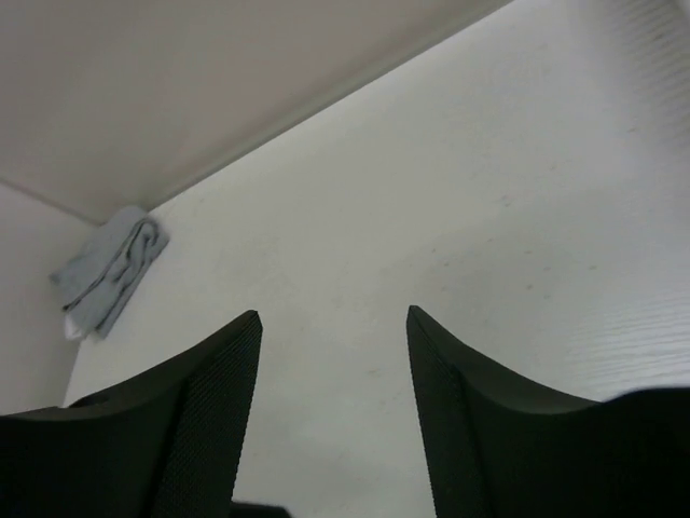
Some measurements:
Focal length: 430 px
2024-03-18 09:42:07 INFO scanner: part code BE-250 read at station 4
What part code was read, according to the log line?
Part code BE-250
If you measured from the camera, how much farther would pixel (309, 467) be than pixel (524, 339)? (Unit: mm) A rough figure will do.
66 millimetres
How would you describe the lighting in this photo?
Dim and fairly uneven
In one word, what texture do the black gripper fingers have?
Ridged
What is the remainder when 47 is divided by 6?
The remainder is 5.
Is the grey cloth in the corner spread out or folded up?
The grey cloth is folded up.
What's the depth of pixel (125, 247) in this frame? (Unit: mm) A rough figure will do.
715 millimetres
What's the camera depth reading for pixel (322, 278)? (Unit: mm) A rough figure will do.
465 millimetres
